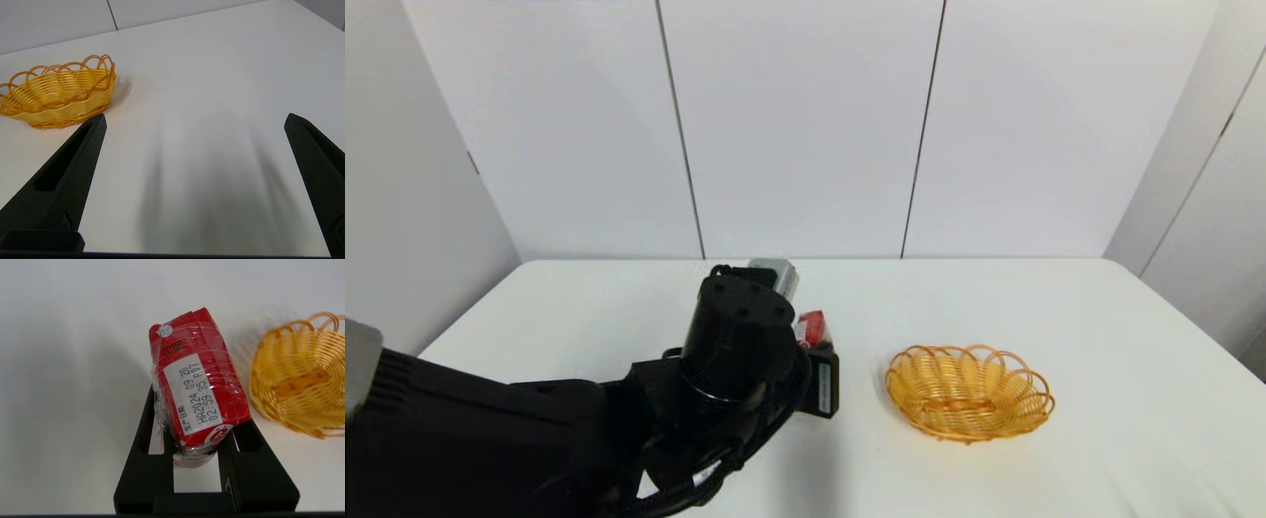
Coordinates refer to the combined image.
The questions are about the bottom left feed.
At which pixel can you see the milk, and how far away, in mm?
[198,378], 82 mm

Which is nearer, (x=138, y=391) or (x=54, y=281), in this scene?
(x=138, y=391)

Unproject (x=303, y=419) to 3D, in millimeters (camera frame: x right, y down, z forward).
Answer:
(135, 32, 236)

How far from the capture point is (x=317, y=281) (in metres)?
0.379

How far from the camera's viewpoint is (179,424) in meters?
0.080

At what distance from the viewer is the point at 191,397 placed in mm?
80

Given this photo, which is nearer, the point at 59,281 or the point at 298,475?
the point at 298,475

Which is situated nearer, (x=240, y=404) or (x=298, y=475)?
(x=240, y=404)

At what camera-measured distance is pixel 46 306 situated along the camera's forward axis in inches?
9.78

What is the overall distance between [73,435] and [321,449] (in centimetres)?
25.4

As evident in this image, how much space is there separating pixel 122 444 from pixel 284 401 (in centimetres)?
17.5

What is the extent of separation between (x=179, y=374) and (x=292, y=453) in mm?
210

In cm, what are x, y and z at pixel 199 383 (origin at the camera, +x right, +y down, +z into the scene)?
(0.9, -0.2, 8.1)

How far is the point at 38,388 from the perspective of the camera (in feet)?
0.693

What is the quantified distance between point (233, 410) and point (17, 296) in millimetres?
271

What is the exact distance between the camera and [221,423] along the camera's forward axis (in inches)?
3.02

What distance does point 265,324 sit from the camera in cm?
31.0

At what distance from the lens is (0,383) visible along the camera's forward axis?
0.206 m
